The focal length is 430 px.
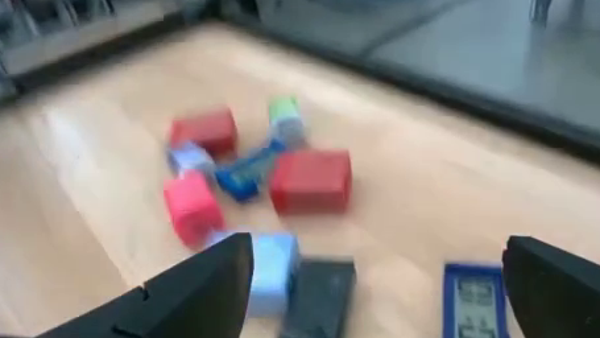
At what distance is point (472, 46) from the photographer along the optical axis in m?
2.192

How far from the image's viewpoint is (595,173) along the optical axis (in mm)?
300

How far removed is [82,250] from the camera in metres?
0.338

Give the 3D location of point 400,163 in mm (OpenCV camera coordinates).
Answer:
(84, -5, 349)

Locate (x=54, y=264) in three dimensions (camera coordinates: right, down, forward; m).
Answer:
(-0.182, 0.071, 0.331)

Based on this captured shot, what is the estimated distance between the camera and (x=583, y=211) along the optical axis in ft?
0.906

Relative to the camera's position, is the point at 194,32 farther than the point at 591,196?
Yes

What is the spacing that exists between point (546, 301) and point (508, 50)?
7.692ft

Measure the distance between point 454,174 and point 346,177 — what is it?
0.291 feet

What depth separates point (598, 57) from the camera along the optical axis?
1.920 metres

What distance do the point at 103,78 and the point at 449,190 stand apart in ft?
1.569

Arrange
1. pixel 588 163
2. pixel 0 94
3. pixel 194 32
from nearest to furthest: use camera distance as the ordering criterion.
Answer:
1. pixel 588 163
2. pixel 0 94
3. pixel 194 32

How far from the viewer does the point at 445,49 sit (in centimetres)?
221.4

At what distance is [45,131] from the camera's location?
0.498 m

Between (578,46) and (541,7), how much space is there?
1.082ft

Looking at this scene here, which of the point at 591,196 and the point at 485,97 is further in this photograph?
the point at 485,97

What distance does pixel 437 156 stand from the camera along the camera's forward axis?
1.137 feet

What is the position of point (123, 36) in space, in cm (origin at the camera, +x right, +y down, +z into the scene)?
(-25.6, -19.4, 64.5)

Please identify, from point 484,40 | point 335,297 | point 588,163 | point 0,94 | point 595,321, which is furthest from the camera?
point 484,40

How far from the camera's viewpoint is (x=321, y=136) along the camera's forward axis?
1.305ft

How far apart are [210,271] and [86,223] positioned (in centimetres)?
32.2

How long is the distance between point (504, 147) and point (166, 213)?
282 mm

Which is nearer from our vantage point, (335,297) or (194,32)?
(335,297)
